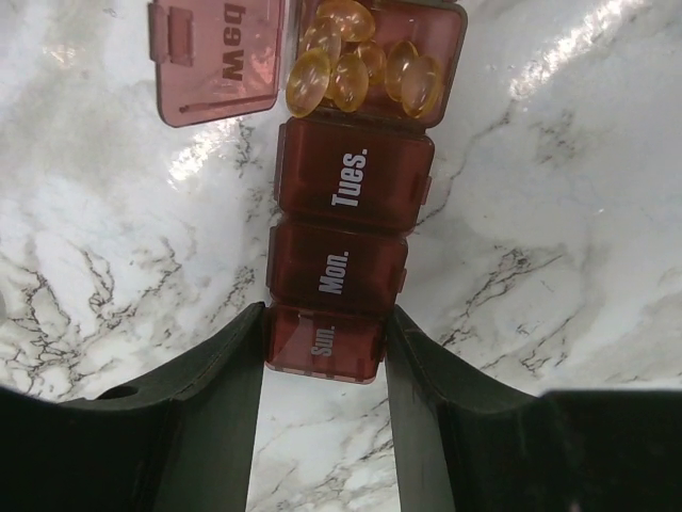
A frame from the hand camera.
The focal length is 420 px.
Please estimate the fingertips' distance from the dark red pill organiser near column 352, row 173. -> 6.0 cm
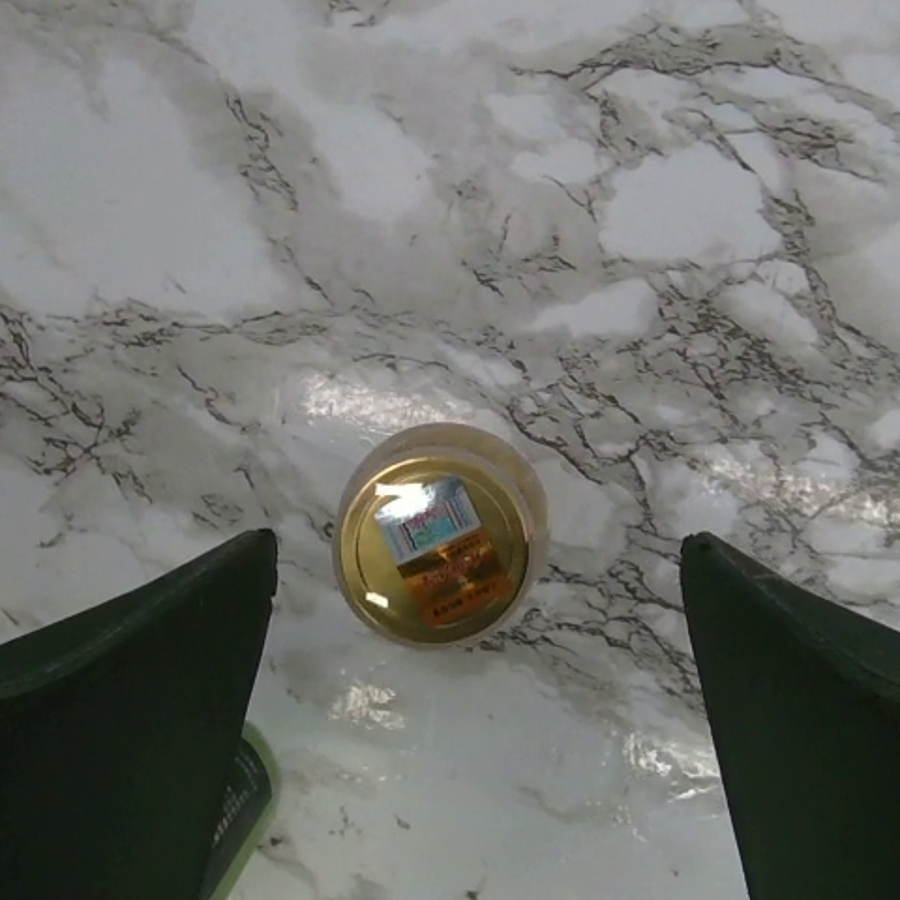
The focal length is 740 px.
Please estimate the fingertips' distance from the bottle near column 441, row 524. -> 1.4 cm
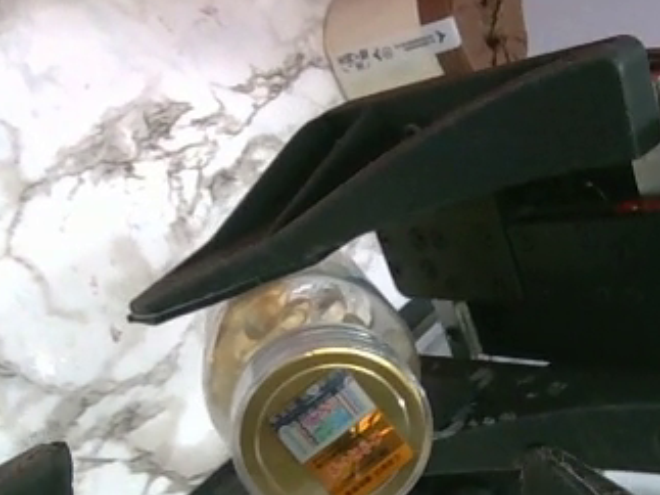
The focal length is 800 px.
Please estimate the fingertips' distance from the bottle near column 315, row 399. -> 1.2 cm
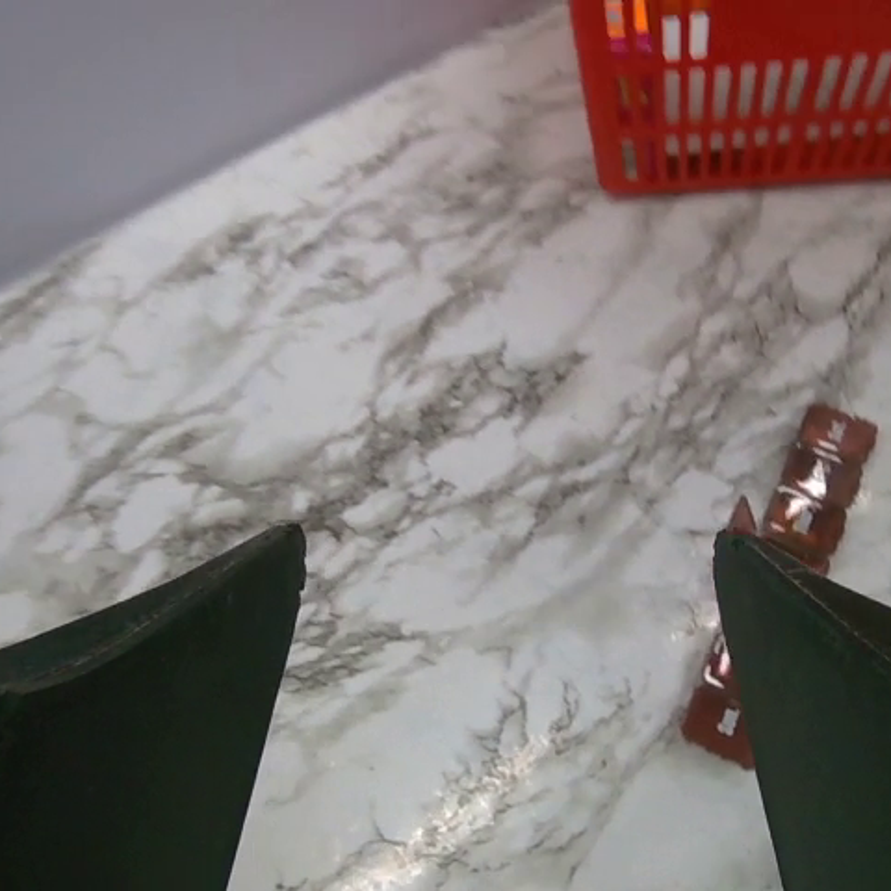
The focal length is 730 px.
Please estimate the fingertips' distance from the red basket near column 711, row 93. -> 38.3 cm
